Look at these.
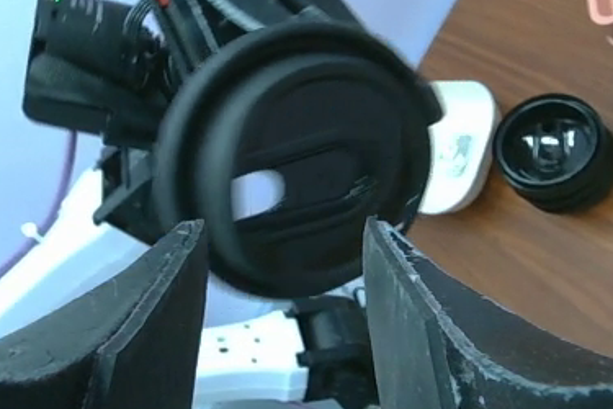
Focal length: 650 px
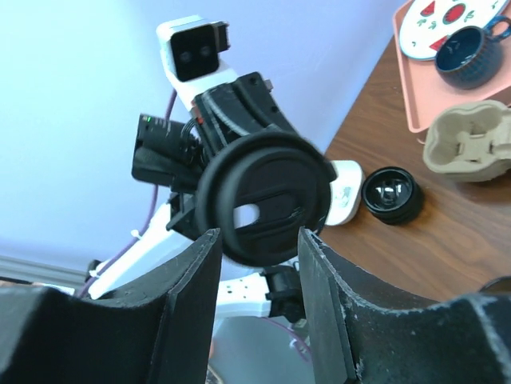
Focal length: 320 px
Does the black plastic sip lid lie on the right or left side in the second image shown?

right

